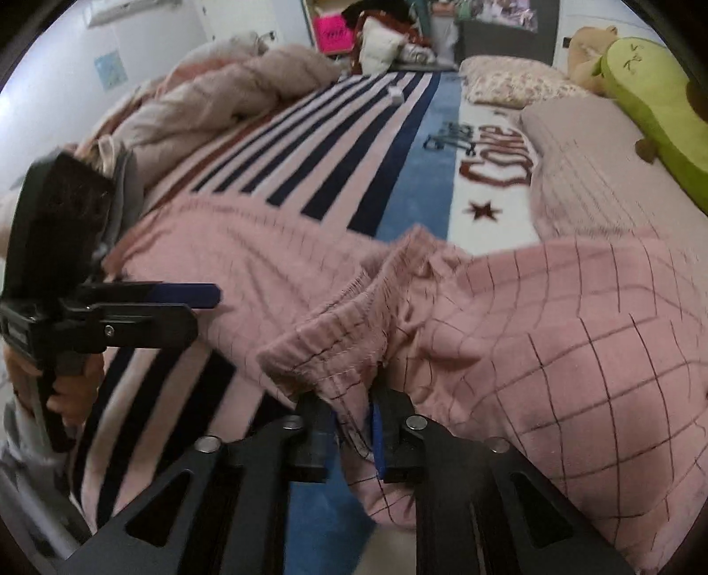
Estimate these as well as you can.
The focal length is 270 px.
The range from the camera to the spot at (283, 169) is 0.380 m.
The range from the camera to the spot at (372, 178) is 0.313 m.
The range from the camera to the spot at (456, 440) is 0.068 m.
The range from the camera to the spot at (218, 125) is 0.578 m.
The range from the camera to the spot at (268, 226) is 0.258 m.
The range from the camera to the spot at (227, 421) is 0.167 m.
